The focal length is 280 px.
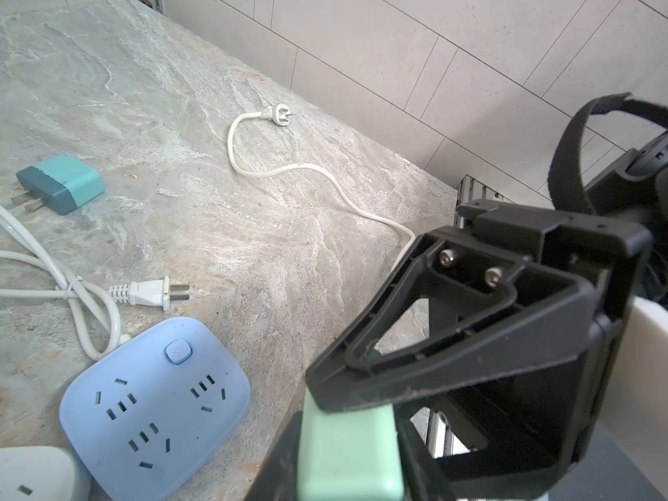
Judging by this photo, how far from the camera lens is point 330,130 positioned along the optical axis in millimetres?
525

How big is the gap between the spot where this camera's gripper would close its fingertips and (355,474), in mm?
29

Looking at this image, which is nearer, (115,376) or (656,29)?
(115,376)

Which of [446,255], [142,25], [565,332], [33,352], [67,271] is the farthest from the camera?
[142,25]

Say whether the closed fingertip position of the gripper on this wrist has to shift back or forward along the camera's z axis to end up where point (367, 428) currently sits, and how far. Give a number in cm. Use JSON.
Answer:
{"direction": "back", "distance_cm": 1.8}

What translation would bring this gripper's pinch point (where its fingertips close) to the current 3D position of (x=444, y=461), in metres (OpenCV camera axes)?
(0.038, 0.018, 0.008)

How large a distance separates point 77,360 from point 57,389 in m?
0.021

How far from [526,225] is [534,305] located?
0.032 m

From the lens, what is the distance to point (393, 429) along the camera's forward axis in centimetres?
7.4

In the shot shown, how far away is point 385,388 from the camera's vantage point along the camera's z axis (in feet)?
0.246

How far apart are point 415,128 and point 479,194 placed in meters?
0.181

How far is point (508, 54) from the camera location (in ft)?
1.504

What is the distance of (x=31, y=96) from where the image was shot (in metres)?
0.356

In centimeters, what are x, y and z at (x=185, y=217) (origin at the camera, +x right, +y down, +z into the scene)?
(-16.5, -3.3, 32.4)

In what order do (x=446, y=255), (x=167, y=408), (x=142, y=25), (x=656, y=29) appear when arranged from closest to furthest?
(x=446, y=255), (x=167, y=408), (x=656, y=29), (x=142, y=25)

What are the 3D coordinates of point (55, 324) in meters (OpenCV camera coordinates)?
(-0.223, 0.056, 0.231)

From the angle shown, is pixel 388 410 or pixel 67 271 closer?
pixel 388 410

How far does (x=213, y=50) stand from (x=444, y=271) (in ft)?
2.032

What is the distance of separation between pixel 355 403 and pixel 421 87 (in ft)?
1.907

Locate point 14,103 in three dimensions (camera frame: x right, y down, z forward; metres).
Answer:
(-0.361, -0.156, 0.343)

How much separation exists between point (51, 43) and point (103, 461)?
52.5cm

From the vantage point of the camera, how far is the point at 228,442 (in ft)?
0.713

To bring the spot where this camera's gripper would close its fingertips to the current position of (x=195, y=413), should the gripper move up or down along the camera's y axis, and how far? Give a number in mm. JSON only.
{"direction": "down", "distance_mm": 53}

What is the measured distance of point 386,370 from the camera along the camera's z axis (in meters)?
0.080

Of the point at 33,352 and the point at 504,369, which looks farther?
the point at 33,352

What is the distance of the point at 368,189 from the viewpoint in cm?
46.0

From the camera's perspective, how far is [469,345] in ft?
0.243
